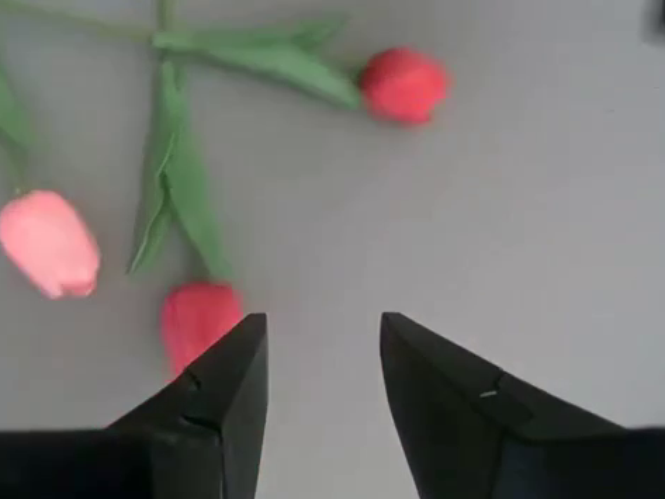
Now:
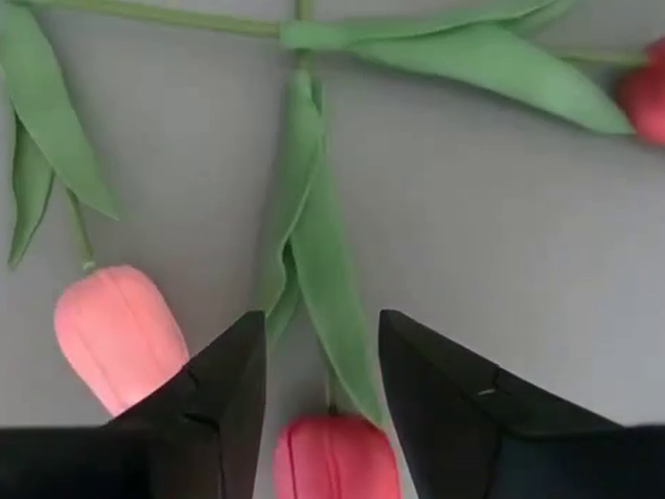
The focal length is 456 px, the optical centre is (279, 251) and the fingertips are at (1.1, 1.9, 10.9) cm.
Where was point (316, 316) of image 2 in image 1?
[187, 219]
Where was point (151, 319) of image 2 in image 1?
[72, 228]
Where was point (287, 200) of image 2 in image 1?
[160, 145]
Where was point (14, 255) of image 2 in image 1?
out of view
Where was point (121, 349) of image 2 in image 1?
[52, 244]
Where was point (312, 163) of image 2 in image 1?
[178, 122]
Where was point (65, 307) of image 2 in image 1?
[4, 219]
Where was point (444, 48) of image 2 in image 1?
[258, 52]
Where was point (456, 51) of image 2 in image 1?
[265, 55]
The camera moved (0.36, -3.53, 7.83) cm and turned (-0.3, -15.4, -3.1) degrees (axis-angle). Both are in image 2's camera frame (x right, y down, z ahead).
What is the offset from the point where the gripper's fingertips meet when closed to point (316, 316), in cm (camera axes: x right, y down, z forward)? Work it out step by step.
In image 1: (187, 219)
Lens distortion: small
Corrected for the turn = (187, 219) rotated by (0.3, 15.4, 3.1) degrees = (313, 216)
Shift in y = 216 - 316 = -100 px
Pixels from centre = 216 - 251 = -35 px
Depth = (focal length * move down - pixels from centre * move ahead) / shift = (456 * (-3.53) - (-35) * 7.83) / (-100) = (-1609.68 - (-274.05)) / (-100) = -1335.63 / (-100) = 13.4 cm
Right of the camera = (x - centre x) * depth / focal length = (316 - 279) * 13.4 / 456 = 1.1 cm
Down from the camera = (y - centre y) * depth / focal length = (316 - 251) * 13.4 / 456 = 1.9 cm
From the fingertips = (right, down, depth) - fingertips = (1.1, 1.9, 13.4) - (1.1, 1.9, 10.9) = (0.0, 0.0, 2.5) cm
Between the fingers? no
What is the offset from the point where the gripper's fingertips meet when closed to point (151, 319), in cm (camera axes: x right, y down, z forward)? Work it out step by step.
In image 1: (72, 228)
Lens distortion: small
Corrected for the turn = (72, 228) rotated by (0.3, 15.4, 3.1) degrees = (208, 220)
Shift in y = 220 - 319 = -99 px
Pixels from centre = 220 - 251 = -31 px
Depth = (focal length * move down - pixels from centre * move ahead) / shift = (456 * (-3.53) - (-31) * 7.83) / (-99) = (-1609.68 - (-242.73)) / (-99) = -1366.95 / (-99) = 13.8 cm
Right of the camera = (x - centre x) * depth / focal length = (151 - 279) * 13.8 / 456 = -3.9 cm
Down from the camera = (y - centre y) * depth / focal length = (319 - 251) * 13.8 / 456 = 2.1 cm
From the fingertips = (right, down, depth) - fingertips = (-3.9, 2.1, 13.8) - (1.1, 1.9, 10.9) = (-5.0, 0.2, 2.9) cm
Between the fingers? no
